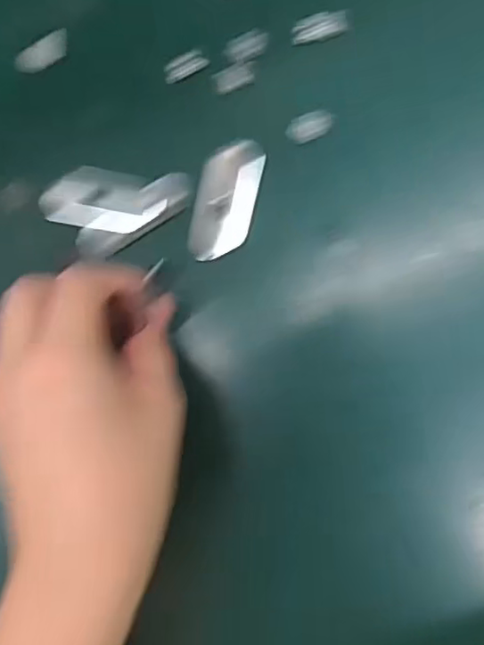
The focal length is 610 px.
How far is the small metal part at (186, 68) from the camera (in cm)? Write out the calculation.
Edge pixels: (165, 81), (207, 58)
Physical size ≈ 2.2 cm
Apparent size = √((207 - 165)² + (81 - 58)²) = 48 px
Depth = focal length · physical size / apparent size = 610 · 2.2 / 48 = 28.0 cm
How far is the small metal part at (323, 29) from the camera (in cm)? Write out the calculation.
Edge pixels: (291, 33), (348, 20)
Physical size ≈ 2.7 cm
Apparent size = √((348 - 291)² + (33 - 20)²) = 58 px
Depth = focal length · physical size / apparent size = 610 · 2.7 / 58 = 28.4 cm
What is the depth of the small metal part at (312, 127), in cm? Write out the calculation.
Edge pixels: (285, 135), (333, 116)
Physical size ≈ 2.3 cm
Apparent size = √((333 - 285)² + (135 - 116)²) = 52 px
Depth = focal length · physical size / apparent size = 610 · 2.3 / 52 = 27.0 cm
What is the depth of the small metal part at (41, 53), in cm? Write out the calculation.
Edge pixels: (15, 67), (67, 33)
Physical size ≈ 3.0 cm
Apparent size = √((67 - 15)² + (67 - 33)²) = 62 px
Depth = focal length · physical size / apparent size = 610 · 3.0 / 62 = 29.5 cm
